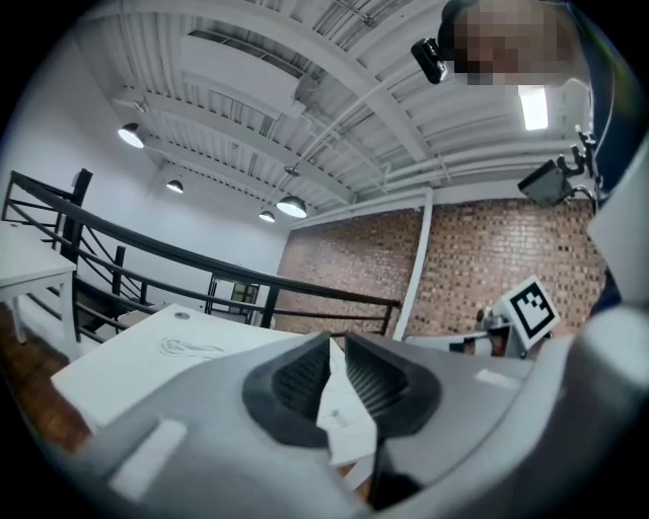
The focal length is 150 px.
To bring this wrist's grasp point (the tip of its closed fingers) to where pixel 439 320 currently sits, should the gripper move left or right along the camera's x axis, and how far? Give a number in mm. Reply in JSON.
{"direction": "right", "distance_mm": 1158}

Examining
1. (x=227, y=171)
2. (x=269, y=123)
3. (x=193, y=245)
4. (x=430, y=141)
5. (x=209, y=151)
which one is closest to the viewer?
(x=430, y=141)

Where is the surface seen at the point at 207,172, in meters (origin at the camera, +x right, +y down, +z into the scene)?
(-3.756, -2.610, 3.533)

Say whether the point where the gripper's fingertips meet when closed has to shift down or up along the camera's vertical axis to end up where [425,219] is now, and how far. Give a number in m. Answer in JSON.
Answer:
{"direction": "up", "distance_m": 0.533}

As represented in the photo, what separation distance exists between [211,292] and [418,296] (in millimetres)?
5519

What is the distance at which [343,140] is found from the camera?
159.4 cm

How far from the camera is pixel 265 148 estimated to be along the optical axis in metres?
2.060

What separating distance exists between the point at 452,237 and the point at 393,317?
1.203 m

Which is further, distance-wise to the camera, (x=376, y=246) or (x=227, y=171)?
(x=227, y=171)

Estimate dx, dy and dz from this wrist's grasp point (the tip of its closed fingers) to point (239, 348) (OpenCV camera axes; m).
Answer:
(-0.320, 0.257, 0.324)

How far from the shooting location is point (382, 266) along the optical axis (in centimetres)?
217.3

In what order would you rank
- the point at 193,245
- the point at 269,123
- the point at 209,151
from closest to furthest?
the point at 269,123 → the point at 209,151 → the point at 193,245

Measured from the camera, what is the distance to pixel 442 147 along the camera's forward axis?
1.368 meters

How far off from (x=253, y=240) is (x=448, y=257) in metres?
5.293

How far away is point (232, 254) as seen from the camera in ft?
14.820

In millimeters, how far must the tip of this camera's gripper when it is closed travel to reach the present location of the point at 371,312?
2165

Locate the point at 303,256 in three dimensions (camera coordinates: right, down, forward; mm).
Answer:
(-747, -35, 4179)

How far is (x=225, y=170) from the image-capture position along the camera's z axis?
3.077 meters

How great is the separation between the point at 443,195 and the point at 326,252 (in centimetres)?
248.0

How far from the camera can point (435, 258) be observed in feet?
5.230

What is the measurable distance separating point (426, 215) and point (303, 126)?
205.8 centimetres

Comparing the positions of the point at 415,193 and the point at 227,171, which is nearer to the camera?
the point at 415,193

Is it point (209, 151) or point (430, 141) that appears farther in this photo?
point (209, 151)

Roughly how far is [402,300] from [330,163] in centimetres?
247.5

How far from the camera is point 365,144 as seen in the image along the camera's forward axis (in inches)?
70.98

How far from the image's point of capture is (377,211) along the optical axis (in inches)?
99.33

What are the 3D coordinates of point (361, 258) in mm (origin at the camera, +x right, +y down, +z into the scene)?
(519, 13, 2533)
